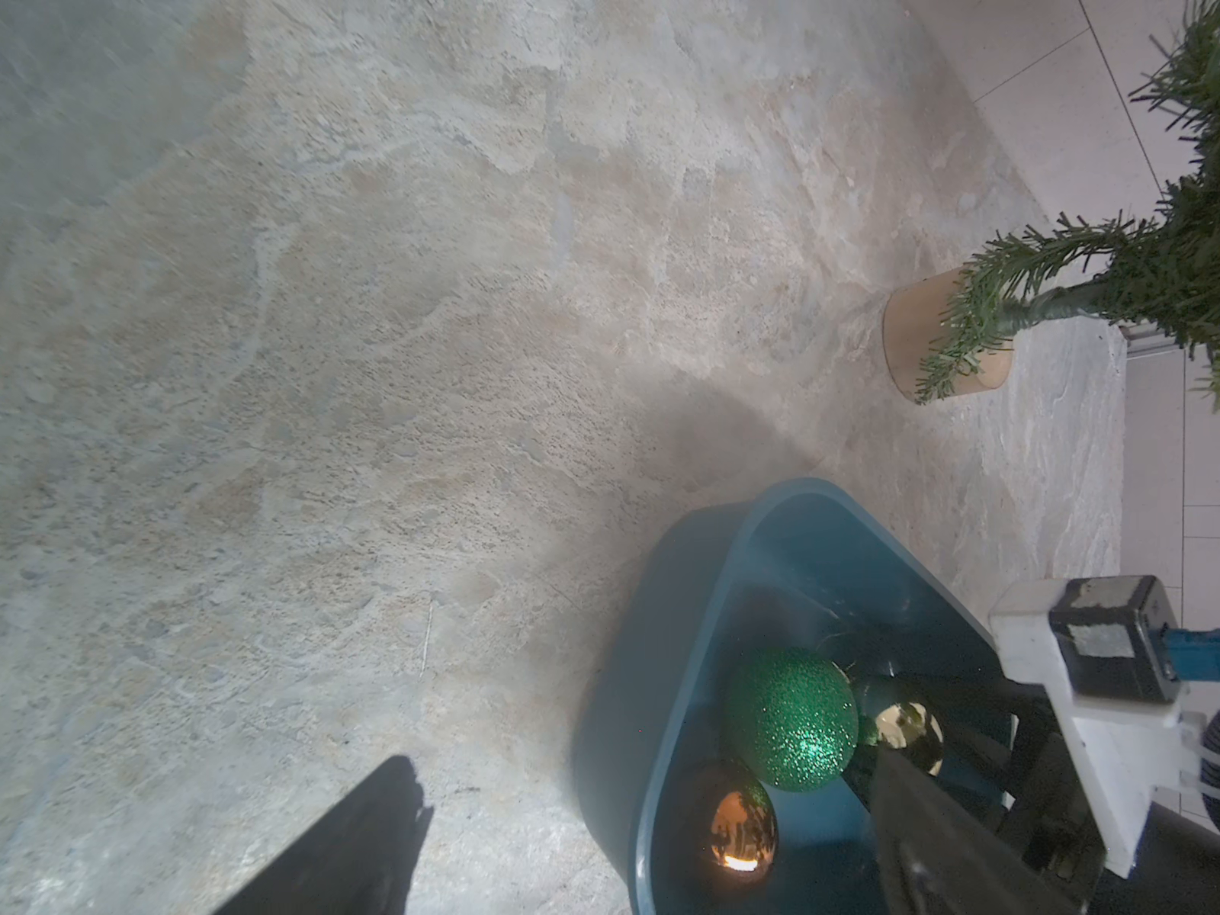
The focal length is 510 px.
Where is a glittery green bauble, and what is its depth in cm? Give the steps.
Pixel: (788, 700)
Endpoints: (725, 720), (858, 720)
Size in pixels = 858 - 725 = 133 px
True size ≈ 5.6 cm
Depth = focal length × true size / size in pixels = 510 × 5.6 / 133 = 21.5 cm
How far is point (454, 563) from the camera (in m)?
0.18
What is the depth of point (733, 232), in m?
0.27
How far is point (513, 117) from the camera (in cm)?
19.8
